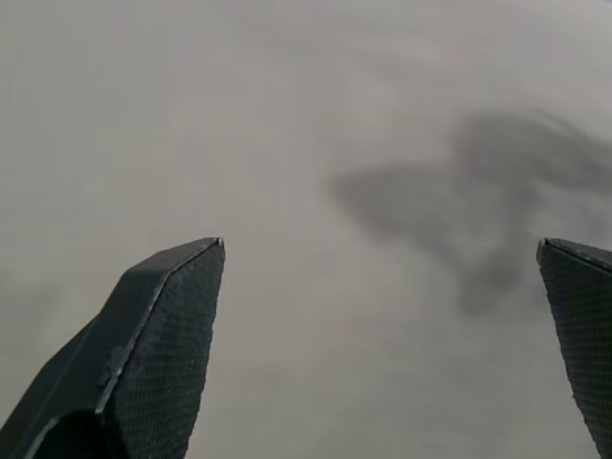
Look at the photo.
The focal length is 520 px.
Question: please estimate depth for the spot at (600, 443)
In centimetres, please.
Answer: 7.9

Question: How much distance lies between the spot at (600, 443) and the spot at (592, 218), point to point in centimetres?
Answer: 32.1

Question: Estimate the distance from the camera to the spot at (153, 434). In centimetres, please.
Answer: 7.0

